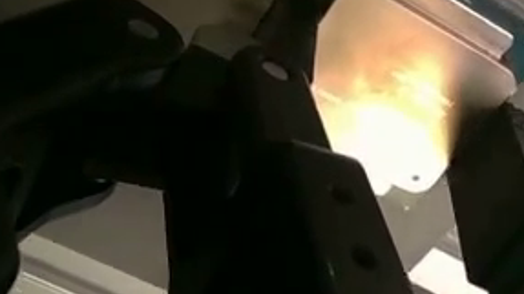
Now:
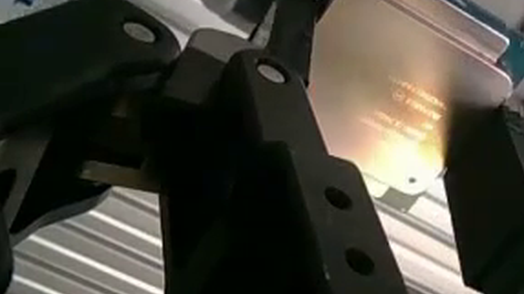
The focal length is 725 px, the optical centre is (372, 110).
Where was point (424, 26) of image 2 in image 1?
moved
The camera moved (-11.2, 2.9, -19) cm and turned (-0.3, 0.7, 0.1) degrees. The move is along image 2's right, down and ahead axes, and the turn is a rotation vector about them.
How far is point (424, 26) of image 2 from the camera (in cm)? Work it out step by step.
In image 1: it moved, so can't triangulate
Depth ≈ 13.9 cm
